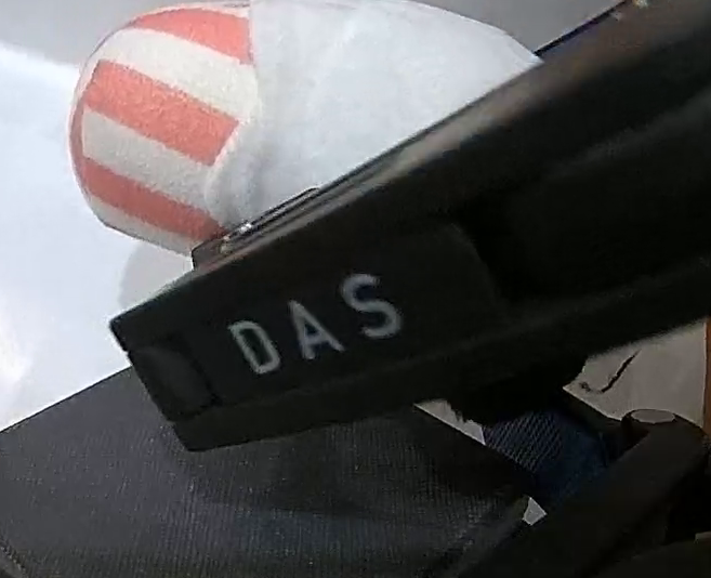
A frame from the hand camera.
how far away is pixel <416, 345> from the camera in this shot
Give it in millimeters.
About 89 millimeters.

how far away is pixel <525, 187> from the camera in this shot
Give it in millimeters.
About 75 millimeters.

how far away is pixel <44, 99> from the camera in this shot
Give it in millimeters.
About 277 millimeters.

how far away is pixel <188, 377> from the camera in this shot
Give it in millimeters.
About 107 millimeters.

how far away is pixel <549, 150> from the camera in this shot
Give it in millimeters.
About 73 millimeters.

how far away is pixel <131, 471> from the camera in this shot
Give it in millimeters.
About 114 millimeters.

